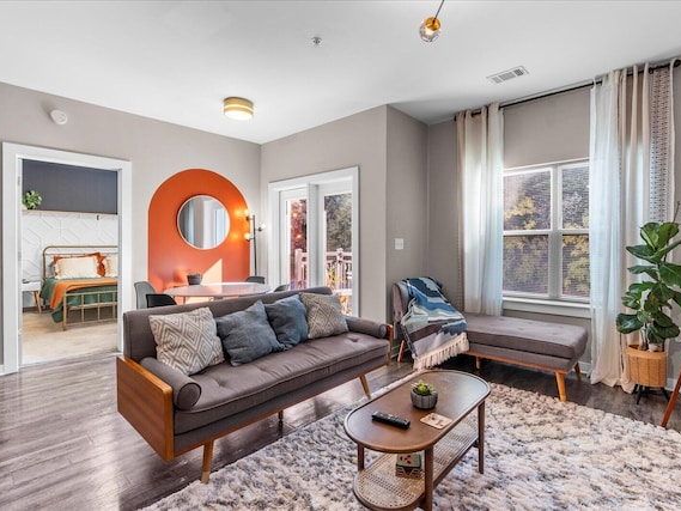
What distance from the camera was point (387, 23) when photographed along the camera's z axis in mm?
2515

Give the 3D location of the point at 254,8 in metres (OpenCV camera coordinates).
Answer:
(-0.57, -1.63, 2.40)

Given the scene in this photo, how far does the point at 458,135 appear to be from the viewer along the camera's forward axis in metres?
4.21

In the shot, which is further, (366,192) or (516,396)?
(366,192)

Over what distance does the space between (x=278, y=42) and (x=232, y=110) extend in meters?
1.29

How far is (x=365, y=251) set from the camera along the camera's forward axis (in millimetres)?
4191

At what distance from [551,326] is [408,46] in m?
2.83

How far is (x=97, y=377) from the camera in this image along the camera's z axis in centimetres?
358

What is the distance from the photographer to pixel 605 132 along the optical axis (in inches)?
127

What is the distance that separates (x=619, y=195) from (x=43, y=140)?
18.5 feet

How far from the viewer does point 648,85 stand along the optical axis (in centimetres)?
300

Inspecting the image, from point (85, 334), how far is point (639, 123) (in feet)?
23.1

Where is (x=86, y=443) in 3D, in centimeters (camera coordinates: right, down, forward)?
(-163, 121, 237)

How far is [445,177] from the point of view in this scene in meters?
4.48

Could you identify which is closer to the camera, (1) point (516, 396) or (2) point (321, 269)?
(1) point (516, 396)

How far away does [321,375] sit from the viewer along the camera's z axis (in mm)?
2509

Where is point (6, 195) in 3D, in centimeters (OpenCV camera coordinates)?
(-325, -58, 363)

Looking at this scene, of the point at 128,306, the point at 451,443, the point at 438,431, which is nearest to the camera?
the point at 438,431

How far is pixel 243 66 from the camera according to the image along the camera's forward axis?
3.17 metres

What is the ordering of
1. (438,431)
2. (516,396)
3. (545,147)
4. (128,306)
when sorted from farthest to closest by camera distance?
1. (128,306)
2. (545,147)
3. (516,396)
4. (438,431)

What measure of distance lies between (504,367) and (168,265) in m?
4.23

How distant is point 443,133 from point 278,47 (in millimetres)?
2429

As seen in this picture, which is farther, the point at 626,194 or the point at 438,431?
the point at 626,194
